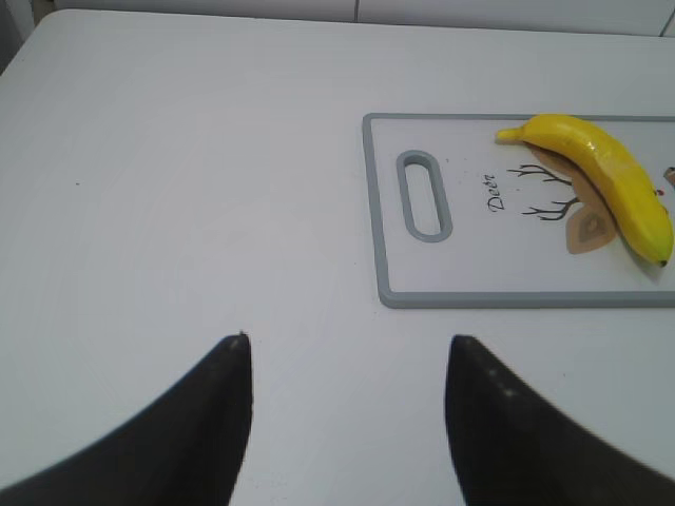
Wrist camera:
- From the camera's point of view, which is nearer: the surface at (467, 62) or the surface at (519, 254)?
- the surface at (519, 254)
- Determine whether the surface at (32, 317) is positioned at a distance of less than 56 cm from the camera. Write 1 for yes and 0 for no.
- 1
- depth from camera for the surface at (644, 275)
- 41.6 cm
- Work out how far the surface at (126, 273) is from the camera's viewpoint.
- 40.1 cm
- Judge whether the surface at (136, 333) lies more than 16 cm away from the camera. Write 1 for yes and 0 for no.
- 1
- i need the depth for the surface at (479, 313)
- 39.2 cm
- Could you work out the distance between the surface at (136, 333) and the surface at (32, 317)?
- 7.7 cm
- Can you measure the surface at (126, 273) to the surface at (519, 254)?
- 31.2 cm
